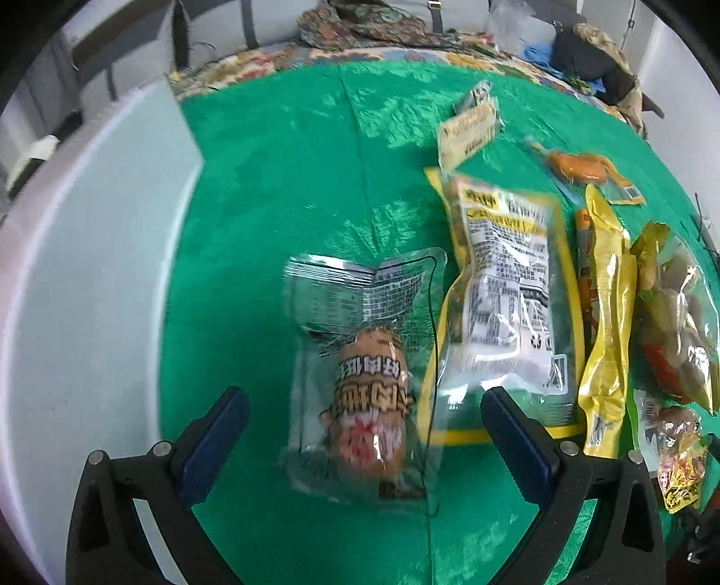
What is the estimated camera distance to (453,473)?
108 mm

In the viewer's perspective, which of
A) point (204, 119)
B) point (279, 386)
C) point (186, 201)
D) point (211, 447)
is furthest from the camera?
point (204, 119)

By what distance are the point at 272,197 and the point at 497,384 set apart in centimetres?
17.5

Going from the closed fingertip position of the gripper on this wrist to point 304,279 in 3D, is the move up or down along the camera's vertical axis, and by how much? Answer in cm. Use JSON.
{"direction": "up", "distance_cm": 5.0}

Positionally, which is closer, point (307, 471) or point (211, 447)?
point (211, 447)

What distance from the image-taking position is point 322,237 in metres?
0.157

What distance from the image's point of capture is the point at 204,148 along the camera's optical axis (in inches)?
8.17

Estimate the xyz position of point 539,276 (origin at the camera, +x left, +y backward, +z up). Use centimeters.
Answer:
(-9.0, -12.1, 1.7)

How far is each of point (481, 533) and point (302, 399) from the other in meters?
0.114

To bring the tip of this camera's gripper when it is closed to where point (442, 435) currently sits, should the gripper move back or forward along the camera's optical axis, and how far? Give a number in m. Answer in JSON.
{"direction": "back", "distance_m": 0.026}

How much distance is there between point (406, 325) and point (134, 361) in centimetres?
13.2

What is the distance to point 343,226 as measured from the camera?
0.160 m

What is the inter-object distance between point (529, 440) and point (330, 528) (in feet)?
0.313

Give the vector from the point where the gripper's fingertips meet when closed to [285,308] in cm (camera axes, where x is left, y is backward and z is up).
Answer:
(4.0, -1.0, 3.5)

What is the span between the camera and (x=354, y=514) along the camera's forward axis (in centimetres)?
10.2

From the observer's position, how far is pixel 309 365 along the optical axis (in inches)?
5.06

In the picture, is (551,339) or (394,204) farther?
(394,204)

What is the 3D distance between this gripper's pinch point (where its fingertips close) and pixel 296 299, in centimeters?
5.1

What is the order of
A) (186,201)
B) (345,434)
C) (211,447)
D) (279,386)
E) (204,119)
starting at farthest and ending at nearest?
(204,119)
(186,201)
(279,386)
(345,434)
(211,447)

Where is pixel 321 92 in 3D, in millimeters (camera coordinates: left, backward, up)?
(47, -241, 246)

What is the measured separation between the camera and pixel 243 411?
0.103 metres

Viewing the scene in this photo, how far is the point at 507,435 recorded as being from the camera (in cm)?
8.2

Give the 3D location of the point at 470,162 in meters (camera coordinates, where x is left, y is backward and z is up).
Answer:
(-0.085, -0.186, 0.117)

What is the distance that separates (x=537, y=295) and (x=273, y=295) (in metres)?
0.137

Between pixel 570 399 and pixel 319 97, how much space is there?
341mm

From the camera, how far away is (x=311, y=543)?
3.73 inches

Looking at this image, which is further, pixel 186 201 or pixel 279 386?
pixel 186 201
